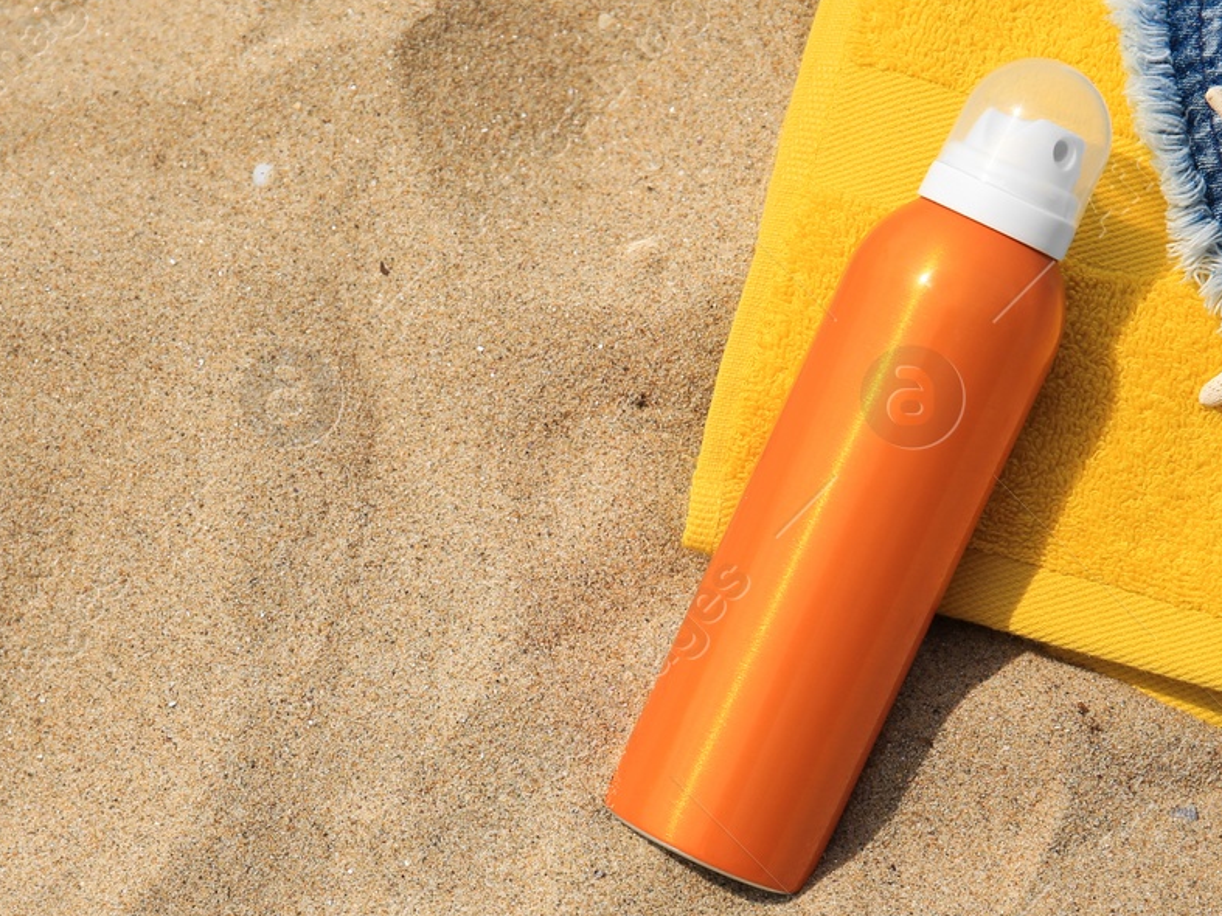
**Question:** In the real world, how wide is the white plastic cap located at (1025, 154)? A rough figure will do. Answer in a sentence.
**Answer:** To fit around the white plastic cap located at (1025, 154), the fingers should spread 37 mm.

**Question:** Check whether the width of the orange aerosol can located at (870, 492) is under 80 mm. (yes/no)
**Answer:** yes

**Question:** Guess the length of the orange aerosol can located at (870, 492). A rough figure will do. Answer in a sentence.
**Answer:** Lengthwise, the orange aerosol can located at (870, 492) comes in at around 188 mm.

**Question:** In this picture, how far from the camera is the orange aerosol can located at (870, 492)? A rough figure will do. Answer in a sentence.
**Answer:** From where the picture was taken, the orange aerosol can located at (870, 492) is about 359 mm away.

